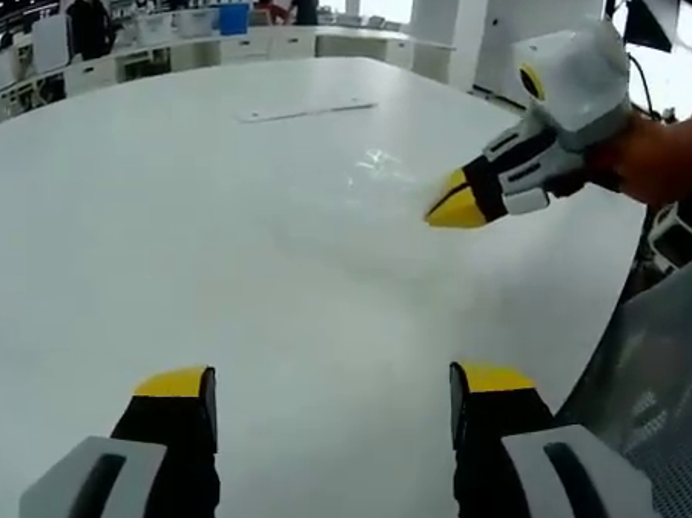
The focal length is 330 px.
[request] Work out which of the spot at pixel column 177, row 318 and the spot at pixel column 491, row 77 is closer to the camera.
[reply] spot at pixel column 177, row 318
[request] depth check: the spot at pixel column 350, row 491 vs the spot at pixel column 428, row 46, which is farther
[reply] spot at pixel column 428, row 46
[request] ok so the spot at pixel column 266, row 445 and the spot at pixel column 333, row 304, which one is further away from the camera in this shot
[reply] spot at pixel column 333, row 304
[request] Give me the range from the camera to the spot at pixel column 557, row 42. Give it in m.
[reply] 0.141
[request] Can you estimate how far the spot at pixel column 350, row 491 is from the spot at pixel column 491, row 77? Give it in m.
[reply] 5.008
